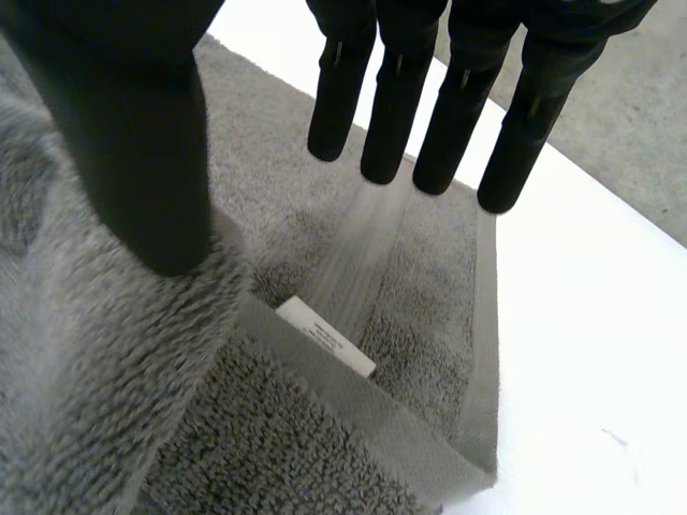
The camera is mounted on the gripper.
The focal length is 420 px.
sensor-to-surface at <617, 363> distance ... 265 millimetres.
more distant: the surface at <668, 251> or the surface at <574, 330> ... The surface at <668, 251>.
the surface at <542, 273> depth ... 299 millimetres.
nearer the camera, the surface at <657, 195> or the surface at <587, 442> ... The surface at <587, 442>.
